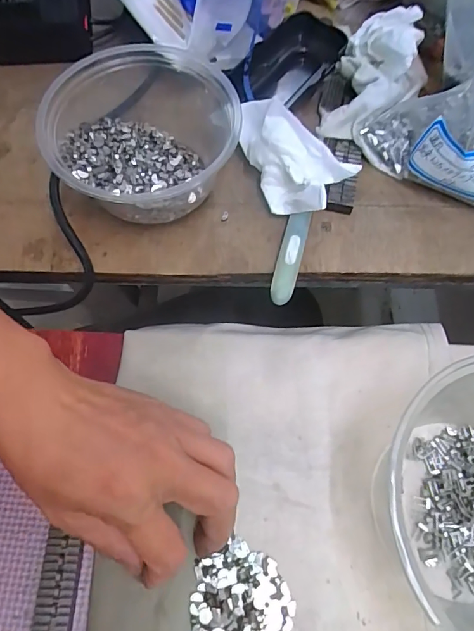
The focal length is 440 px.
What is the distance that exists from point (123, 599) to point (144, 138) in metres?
0.28

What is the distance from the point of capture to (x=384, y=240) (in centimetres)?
28.5

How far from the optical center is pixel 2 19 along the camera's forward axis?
288 mm

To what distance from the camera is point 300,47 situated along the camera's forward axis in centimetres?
33.5

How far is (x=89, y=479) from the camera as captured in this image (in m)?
0.19

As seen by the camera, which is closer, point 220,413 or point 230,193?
point 220,413

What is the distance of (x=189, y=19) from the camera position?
274 mm

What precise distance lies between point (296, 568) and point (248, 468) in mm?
58

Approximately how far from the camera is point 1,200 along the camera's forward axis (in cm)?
29.8

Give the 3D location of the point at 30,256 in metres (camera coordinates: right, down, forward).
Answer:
(-0.132, -0.038, 0.280)

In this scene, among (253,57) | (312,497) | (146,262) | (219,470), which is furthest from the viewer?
(253,57)

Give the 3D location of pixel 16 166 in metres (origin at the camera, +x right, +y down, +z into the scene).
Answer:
(-0.156, -0.106, 0.310)

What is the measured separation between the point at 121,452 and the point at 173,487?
0.03 meters

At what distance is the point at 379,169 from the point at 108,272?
0.20 meters

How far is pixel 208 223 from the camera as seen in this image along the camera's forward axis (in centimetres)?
29.3

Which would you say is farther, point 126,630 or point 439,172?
point 439,172

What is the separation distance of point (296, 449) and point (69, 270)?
18.2 centimetres

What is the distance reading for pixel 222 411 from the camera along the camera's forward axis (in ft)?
0.89

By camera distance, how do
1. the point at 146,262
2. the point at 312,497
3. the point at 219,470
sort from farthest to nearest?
the point at 146,262 > the point at 312,497 > the point at 219,470

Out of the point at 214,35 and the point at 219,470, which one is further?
the point at 214,35

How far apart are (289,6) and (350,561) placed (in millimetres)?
385

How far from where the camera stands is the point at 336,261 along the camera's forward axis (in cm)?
28.3

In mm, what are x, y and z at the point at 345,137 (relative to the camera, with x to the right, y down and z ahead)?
(76, -125, 305)
